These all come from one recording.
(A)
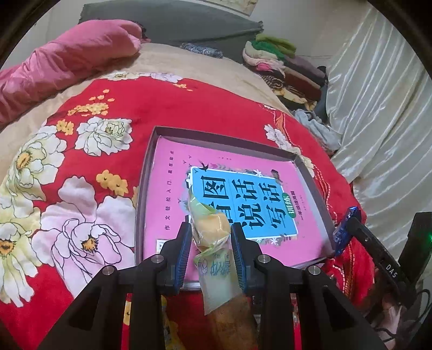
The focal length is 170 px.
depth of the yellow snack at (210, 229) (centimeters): 11.6
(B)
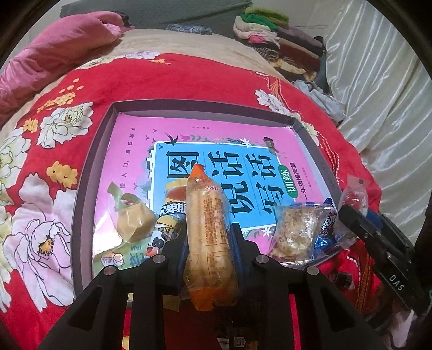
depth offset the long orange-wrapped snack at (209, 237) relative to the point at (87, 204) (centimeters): -2.5
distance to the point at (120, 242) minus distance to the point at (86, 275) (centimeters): 3.3
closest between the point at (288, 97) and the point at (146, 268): point at (146, 268)
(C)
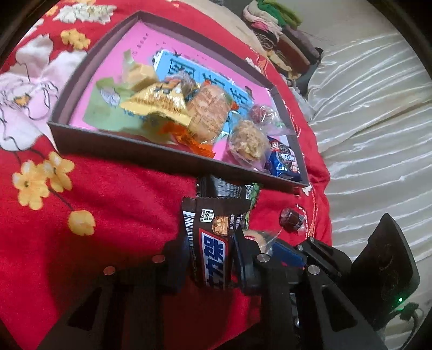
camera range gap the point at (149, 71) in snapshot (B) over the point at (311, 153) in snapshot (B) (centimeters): 6.2
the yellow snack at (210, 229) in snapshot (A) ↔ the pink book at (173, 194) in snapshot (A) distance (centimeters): 11.0
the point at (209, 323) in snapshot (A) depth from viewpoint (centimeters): 12.4
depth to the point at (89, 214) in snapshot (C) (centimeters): 8.1
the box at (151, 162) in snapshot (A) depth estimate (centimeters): 22.1
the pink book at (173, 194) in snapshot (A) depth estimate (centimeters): 21.2
